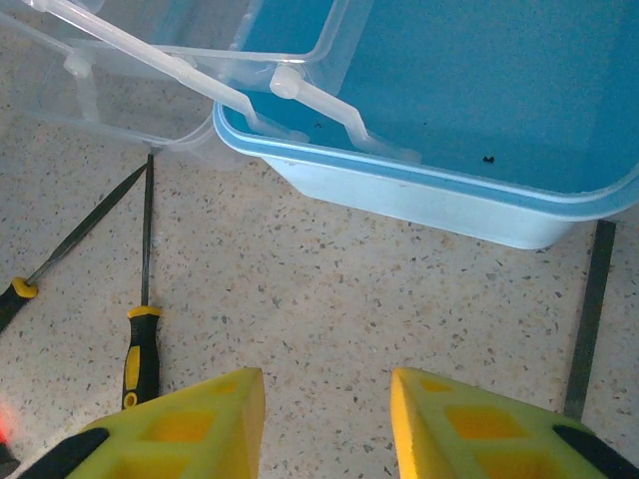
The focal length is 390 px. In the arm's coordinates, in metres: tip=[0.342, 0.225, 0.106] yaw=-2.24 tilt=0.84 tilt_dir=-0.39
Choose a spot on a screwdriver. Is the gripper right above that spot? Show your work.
Screwdriver: pixel (23, 289)
Going straight down, the gripper lands at: (387, 383)
Error right in the picture ≈ -0.235 m
Error up in the picture ≈ 0.058 m
Picture right, in the arm's axes = (cos(yaw), sin(yaw)) = (cos(-2.24), sin(-2.24)) = (-0.620, -0.784)
Picture up, in the arm's axes = (-sin(yaw), cos(yaw)) = (0.784, -0.620)
Move = error right * picture right + error up * picture up = -0.235 * (-0.620, -0.784) + 0.058 * (0.784, -0.620) = (0.191, 0.148) m
New position = tip + move = (0.342, 0.225) + (0.191, 0.148) = (0.533, 0.373) m
Distance to move = sqrt(0.191^2 + 0.148^2) = 0.242 m
Lined up (within 0.02 m)? 0.242 >= 0.02, so no
